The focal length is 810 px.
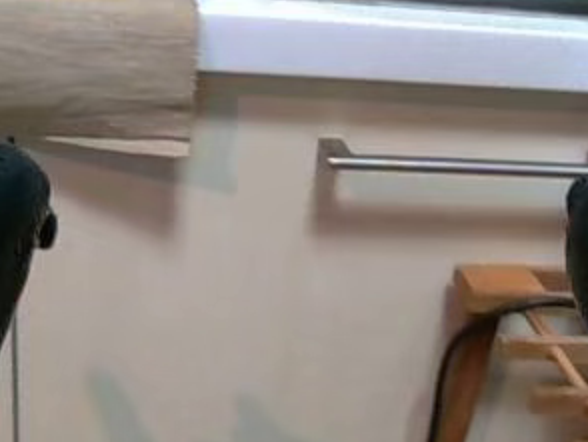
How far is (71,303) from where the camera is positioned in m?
0.522

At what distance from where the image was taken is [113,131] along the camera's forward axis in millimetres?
443

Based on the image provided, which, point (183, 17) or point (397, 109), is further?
point (397, 109)

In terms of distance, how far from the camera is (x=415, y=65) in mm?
465

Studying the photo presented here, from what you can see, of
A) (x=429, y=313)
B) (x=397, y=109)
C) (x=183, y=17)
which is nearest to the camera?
(x=183, y=17)

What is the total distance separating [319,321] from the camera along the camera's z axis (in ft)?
1.821

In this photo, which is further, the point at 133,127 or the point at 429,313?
the point at 429,313

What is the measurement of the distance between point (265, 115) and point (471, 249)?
169mm

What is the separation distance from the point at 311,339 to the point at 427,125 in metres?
0.167

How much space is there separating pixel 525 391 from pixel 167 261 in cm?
27.0

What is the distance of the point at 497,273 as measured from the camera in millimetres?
543

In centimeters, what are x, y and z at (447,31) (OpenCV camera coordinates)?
(8.7, -11.0, 46.1)

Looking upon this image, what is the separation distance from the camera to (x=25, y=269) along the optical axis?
97 mm

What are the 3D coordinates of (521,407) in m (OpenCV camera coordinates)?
(0.158, 0.128, 0.602)

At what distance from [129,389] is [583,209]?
496 millimetres

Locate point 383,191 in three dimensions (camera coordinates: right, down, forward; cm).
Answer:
(5.5, -2.0, 51.6)

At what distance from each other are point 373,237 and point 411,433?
0.167 metres

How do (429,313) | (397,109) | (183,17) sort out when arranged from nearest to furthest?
1. (183,17)
2. (397,109)
3. (429,313)

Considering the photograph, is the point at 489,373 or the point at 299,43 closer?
the point at 299,43

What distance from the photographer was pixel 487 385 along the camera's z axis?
1.930 ft

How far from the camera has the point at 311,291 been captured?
543 mm

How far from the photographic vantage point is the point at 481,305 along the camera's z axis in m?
0.524

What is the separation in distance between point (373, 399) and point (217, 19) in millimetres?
300
